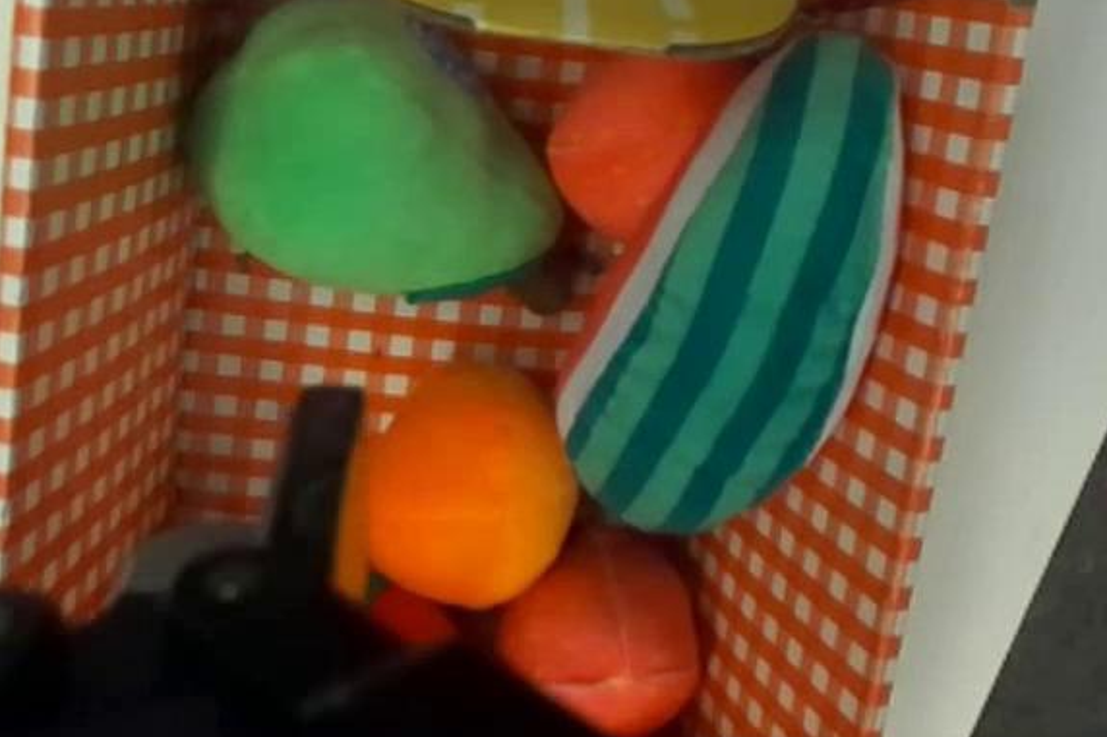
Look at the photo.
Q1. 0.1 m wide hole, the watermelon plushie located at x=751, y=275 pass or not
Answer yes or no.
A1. Yes.

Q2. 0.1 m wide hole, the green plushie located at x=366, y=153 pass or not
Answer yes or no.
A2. Yes.

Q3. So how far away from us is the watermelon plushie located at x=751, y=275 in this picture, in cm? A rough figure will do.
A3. 27 cm.

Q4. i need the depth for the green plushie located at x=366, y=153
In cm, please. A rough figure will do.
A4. 29 cm.

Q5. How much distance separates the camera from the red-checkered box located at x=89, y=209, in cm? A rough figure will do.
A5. 28 cm.

